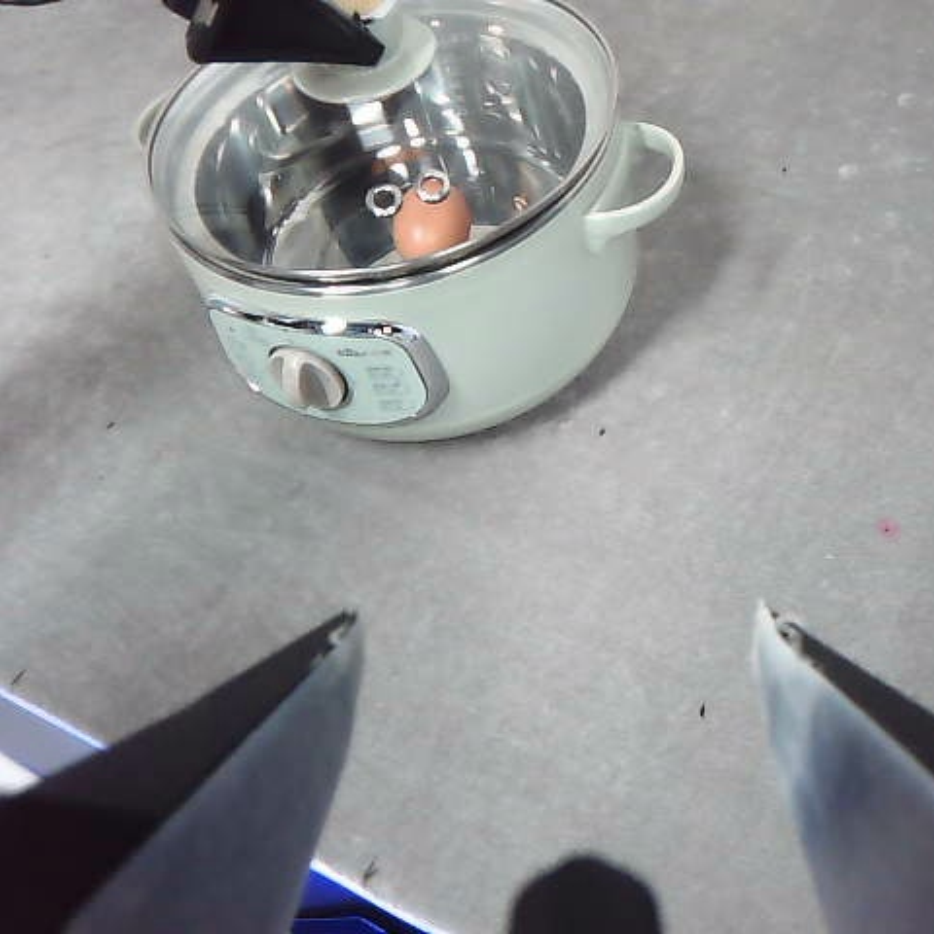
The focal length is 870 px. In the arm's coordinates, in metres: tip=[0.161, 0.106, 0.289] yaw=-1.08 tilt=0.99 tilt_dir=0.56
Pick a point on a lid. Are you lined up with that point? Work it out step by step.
Lid: at (296, 170)
Going straight down, the gripper lands at: (632, 917)
Gap right in the image ≈ -0.176 m
Gap up in the image ≈ 0.371 m
Image right, in the arm's axes = (cos(yaw), sin(yaw)) = (cos(-1.08), sin(-1.08)) = (0.471, -0.882)
Image up, in the arm's axes = (-sin(yaw), cos(yaw)) = (0.882, 0.471)
Move = gap right × image right + gap up × image up = -0.176 × (0.471, -0.882) + 0.371 × (0.882, 0.471) = (0.244, 0.330) m
New position = tip + move = (0.161, 0.106) + (0.244, 0.330) = (0.405, 0.436) m
Distance to move = √(0.244² + 0.330²) = 0.410 m
Lined up (within 0.02 m)? 0.410 ≥ 0.02, so no
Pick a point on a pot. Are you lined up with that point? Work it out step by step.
Pot: at (405, 228)
Going straight down, the gripper lands at: (632, 917)
Gap right in the image ≈ -0.107 m
Gap up in the image ≈ 0.317 m
Image right, in the arm's axes = (cos(yaw), sin(yaw)) = (cos(-1.08), sin(-1.08)) = (0.471, -0.882)
Image up, in the arm's axes = (-sin(yaw), cos(yaw)) = (0.882, 0.471)
Move = gap right × image right + gap up × image up = -0.107 × (0.471, -0.882) + 0.317 × (0.882, 0.471) = (0.229, 0.244) m
New position = tip + move = (0.161, 0.106) + (0.229, 0.244) = (0.390, 0.350) m
Distance to move = √(0.229² + 0.244²) = 0.335 m
Lined up (within 0.02 m)? 0.335 ≥ 0.02, so no
